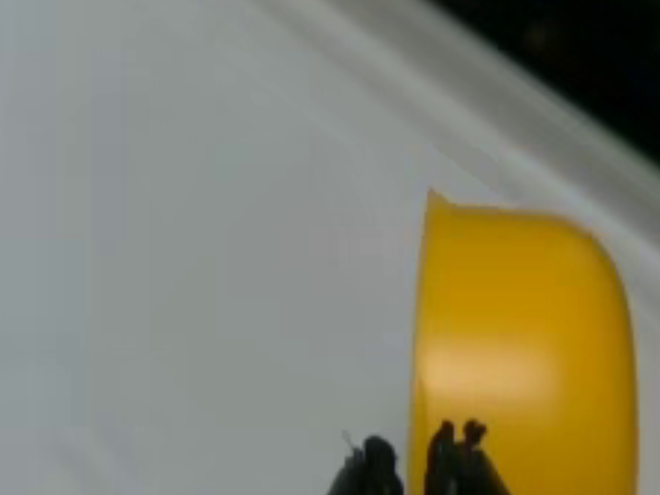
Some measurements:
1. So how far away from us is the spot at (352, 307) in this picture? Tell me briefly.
34.7cm or so.
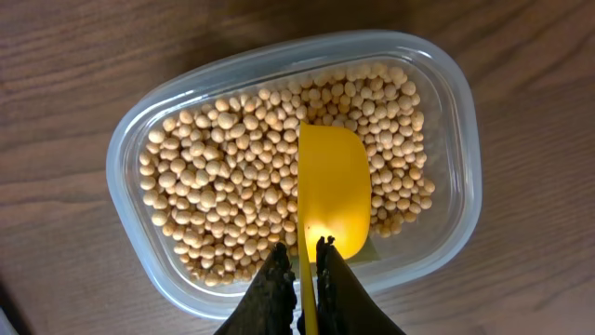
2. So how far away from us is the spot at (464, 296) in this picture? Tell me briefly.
23.8cm or so.
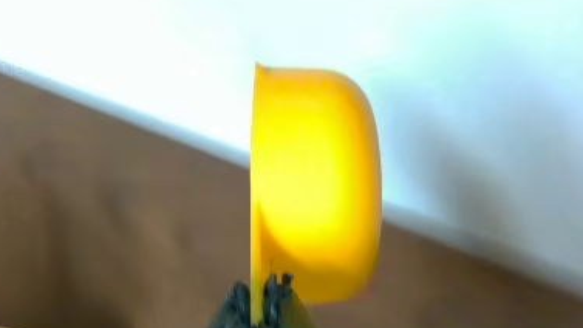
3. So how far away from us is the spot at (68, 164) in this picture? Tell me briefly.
53.5cm or so.
